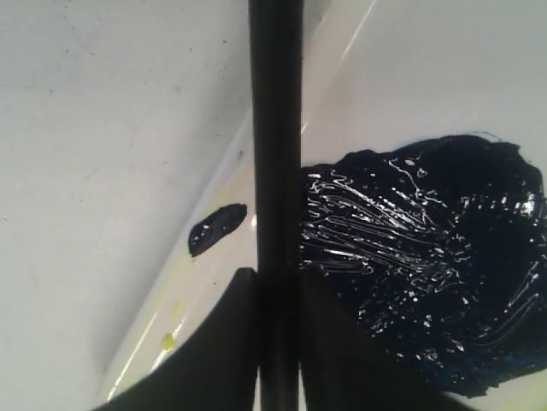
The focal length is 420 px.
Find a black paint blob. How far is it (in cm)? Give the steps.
Pixel: (226, 218)
Edges: (188, 246), (245, 205)
Size in the image = √((245 − 188)² + (246 − 205)²) = 70 px
Real size ≈ 2.5 cm
Depth = focal length × real size / size in the image = 420 × 2.5 / 70 = 15.0 cm
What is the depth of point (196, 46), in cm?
13.3
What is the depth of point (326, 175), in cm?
14.8
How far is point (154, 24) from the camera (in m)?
0.130
